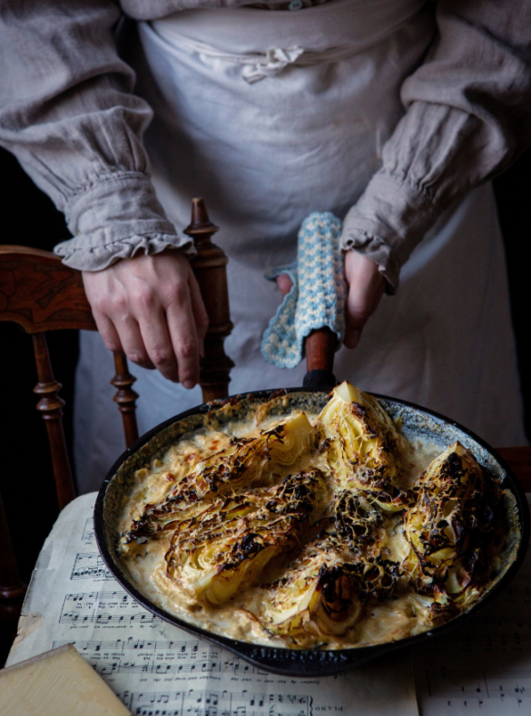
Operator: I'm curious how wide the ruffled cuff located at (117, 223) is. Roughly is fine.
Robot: 9 cm.
